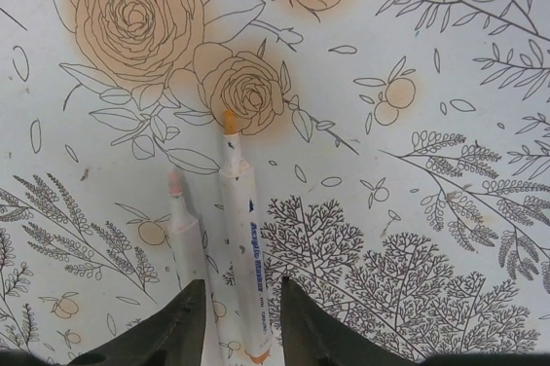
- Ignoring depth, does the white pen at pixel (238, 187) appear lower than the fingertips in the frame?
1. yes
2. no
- 2
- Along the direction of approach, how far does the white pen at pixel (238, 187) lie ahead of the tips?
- 22 millimeters
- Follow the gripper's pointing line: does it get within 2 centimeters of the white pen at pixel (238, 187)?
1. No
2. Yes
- 1
